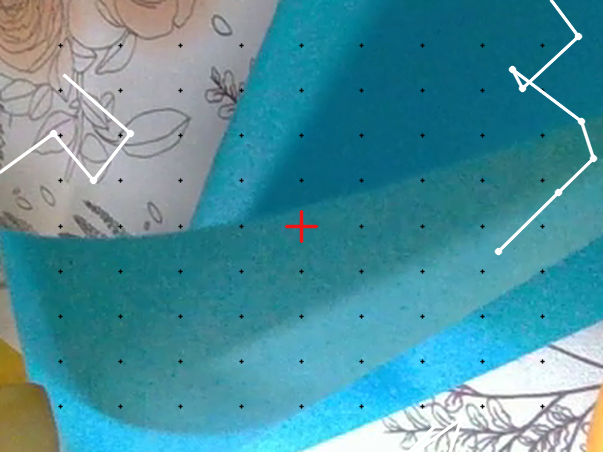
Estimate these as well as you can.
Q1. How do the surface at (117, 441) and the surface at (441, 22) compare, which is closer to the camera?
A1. The surface at (441, 22) is closer to the camera.

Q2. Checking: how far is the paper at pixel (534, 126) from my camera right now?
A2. I'd estimate 0.085 metres.

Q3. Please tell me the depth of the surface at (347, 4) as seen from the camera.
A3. Roughly 0.096 metres from the viewpoint.

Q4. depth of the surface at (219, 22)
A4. The surface at (219, 22) sits about 0.116 metres away.

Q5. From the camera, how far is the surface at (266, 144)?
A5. Depth: 0.112 metres.

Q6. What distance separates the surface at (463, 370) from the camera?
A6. Looks like 0.103 metres.

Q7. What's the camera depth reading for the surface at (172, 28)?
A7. The surface at (172, 28) sits about 0.122 metres away.

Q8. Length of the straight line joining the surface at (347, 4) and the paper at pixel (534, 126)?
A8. roughly 0.031 metres

